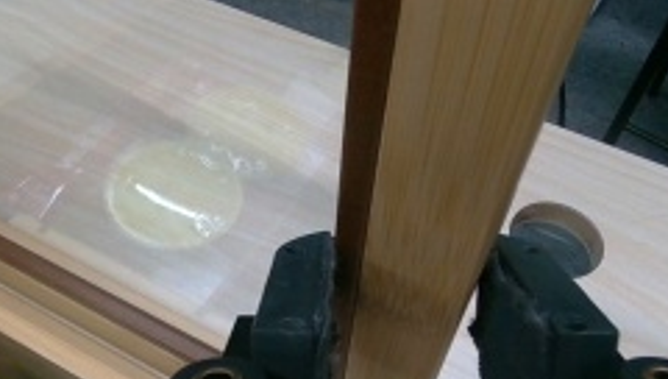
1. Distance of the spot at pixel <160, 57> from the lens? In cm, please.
40.3 centimeters
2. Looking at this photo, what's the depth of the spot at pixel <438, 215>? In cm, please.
6.9 centimeters
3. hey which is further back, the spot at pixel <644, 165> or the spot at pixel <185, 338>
the spot at pixel <644, 165>
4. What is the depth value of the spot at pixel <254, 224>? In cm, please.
31.7 centimeters
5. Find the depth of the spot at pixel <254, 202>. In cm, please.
32.6 centimeters
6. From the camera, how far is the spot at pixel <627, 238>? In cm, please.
31.9 centimeters
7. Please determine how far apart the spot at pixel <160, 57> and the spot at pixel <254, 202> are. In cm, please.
13.8 centimeters
